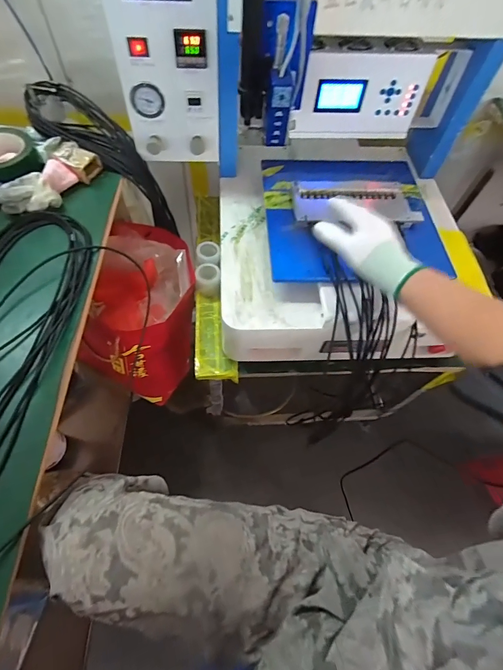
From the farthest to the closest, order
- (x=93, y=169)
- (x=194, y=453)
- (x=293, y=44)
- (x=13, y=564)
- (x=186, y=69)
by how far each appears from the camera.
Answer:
(x=194, y=453)
(x=93, y=169)
(x=186, y=69)
(x=293, y=44)
(x=13, y=564)

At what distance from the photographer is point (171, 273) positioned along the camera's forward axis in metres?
0.79

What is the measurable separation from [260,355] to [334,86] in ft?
1.56

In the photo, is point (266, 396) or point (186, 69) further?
point (266, 396)

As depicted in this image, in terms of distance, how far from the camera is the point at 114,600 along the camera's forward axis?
342 mm

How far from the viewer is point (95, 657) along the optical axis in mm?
872

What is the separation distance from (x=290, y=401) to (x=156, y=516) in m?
0.73

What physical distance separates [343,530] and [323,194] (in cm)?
53.0

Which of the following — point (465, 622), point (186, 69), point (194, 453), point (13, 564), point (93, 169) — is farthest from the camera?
point (194, 453)

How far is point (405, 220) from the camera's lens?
0.60 metres

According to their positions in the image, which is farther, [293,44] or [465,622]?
[293,44]

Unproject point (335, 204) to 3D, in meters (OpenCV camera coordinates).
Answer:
(0.111, -0.175, 0.461)

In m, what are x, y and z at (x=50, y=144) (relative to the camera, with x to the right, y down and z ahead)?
(-0.358, -0.339, 0.591)

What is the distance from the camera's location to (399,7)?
48.5 centimetres

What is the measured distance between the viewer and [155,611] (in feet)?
1.15

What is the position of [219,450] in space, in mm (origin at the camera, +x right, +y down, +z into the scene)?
(-95, 339, 1027)

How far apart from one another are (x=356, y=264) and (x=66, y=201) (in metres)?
0.50

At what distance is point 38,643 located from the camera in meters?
0.66

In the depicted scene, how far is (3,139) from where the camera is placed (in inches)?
22.30

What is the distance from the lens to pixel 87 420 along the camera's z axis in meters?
0.86

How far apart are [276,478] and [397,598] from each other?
83.6cm

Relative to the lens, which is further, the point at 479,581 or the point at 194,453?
the point at 194,453

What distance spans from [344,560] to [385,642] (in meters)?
0.18
